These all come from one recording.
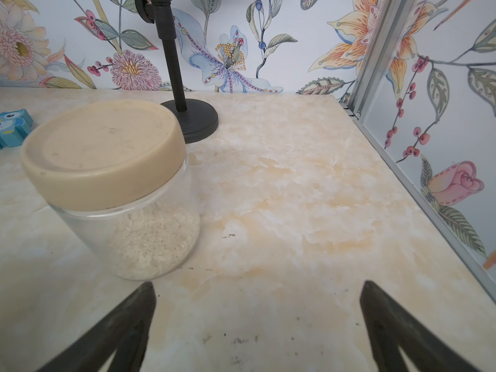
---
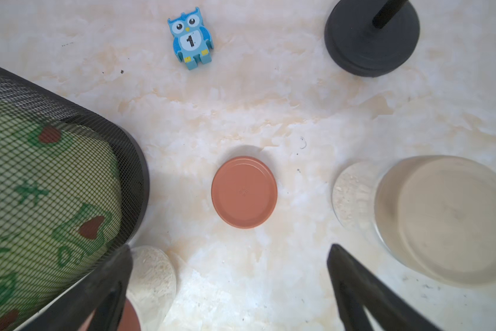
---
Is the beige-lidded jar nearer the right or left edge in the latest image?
right

